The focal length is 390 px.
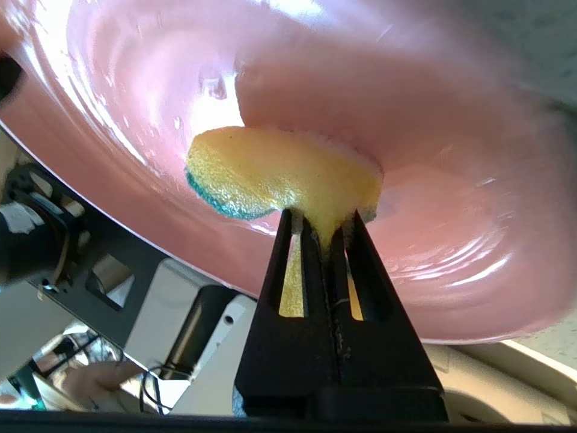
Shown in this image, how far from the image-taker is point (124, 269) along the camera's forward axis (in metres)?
0.424

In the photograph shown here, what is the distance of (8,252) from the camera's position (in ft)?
1.209

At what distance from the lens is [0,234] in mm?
365

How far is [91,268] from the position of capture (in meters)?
0.441

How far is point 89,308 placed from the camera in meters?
0.451

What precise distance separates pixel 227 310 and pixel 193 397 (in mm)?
133

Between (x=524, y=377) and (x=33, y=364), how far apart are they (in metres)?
1.831

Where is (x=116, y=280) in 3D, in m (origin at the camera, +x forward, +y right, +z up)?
(0.431, -0.192, -0.072)

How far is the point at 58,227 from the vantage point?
0.416 meters

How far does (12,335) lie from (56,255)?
4.031 ft

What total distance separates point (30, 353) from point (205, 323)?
1.398 metres

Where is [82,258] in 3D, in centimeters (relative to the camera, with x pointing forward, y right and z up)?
(44.1, -23.6, -4.8)

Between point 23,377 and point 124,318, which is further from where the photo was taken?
point 23,377

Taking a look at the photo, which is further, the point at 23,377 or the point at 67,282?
the point at 23,377

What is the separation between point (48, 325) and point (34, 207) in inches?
53.34

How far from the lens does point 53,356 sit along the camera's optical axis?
168.2 centimetres

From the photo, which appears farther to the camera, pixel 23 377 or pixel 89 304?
pixel 23 377

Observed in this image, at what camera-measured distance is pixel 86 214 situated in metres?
0.418

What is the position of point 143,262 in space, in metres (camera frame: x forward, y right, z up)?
(0.411, -0.154, -0.049)

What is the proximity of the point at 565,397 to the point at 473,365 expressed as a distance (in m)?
0.308

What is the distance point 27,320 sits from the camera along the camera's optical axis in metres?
1.405
